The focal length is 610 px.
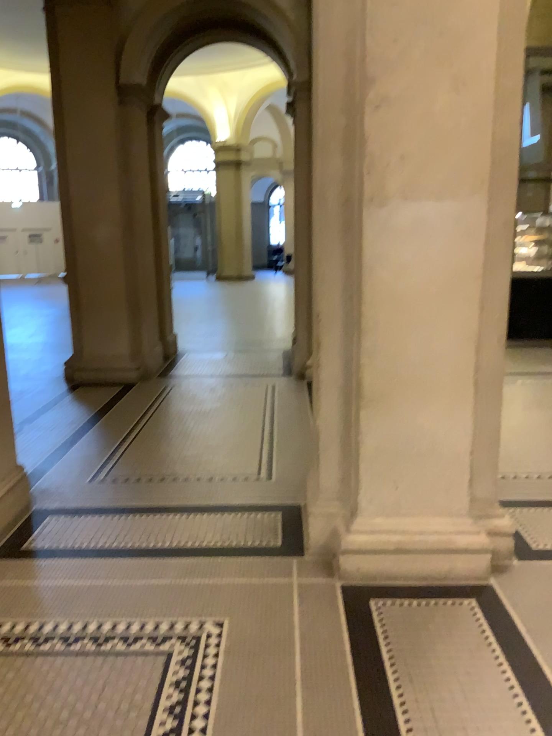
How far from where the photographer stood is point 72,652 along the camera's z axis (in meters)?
2.41

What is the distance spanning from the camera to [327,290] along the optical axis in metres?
2.81

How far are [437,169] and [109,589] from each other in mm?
2382

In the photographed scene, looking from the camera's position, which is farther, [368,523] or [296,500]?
[296,500]

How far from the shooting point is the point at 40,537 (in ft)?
10.8

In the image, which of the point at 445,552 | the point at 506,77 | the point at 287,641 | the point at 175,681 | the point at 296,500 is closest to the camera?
the point at 175,681

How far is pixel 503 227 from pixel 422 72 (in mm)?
791

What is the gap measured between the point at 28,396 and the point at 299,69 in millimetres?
3406

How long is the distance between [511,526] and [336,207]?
1.92 m

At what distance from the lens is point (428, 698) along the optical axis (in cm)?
213

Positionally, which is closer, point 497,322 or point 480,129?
point 480,129

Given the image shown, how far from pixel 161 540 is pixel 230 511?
1.56ft

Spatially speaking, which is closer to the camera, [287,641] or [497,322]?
[287,641]

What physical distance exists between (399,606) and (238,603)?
70 centimetres

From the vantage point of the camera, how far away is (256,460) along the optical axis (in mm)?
4375

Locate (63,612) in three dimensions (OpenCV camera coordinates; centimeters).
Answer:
(-92, 110, 266)

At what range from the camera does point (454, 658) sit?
7.65 feet

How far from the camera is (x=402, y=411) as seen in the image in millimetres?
2844

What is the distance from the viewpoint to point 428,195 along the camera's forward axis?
104 inches

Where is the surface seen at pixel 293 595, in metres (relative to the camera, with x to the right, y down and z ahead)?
(0.08, 1.06, 2.76)

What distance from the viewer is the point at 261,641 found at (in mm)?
2447

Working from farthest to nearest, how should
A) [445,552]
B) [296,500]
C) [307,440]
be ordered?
[307,440] → [296,500] → [445,552]

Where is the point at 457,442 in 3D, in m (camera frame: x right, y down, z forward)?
(0.85, 0.39, 2.86)
